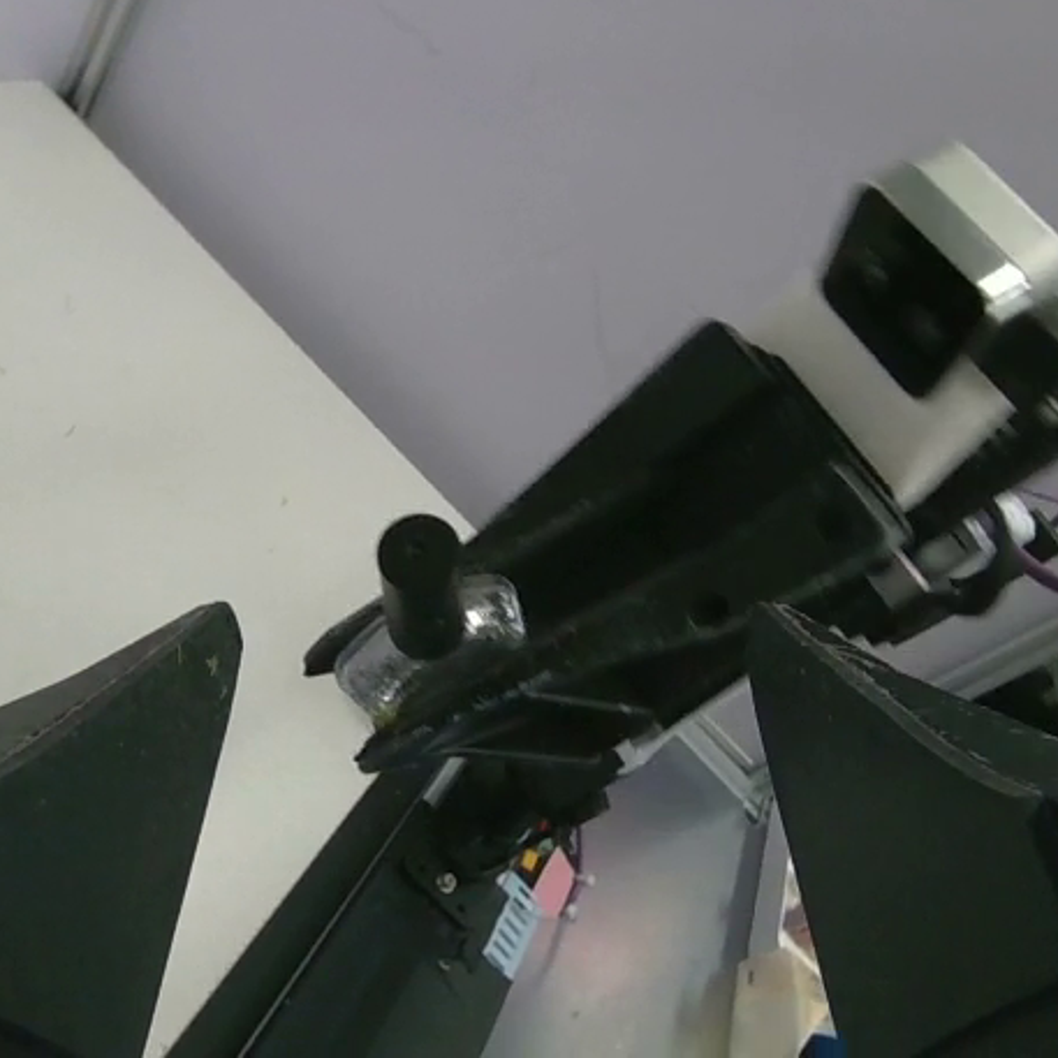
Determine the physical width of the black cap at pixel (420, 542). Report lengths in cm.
1.3 centimeters
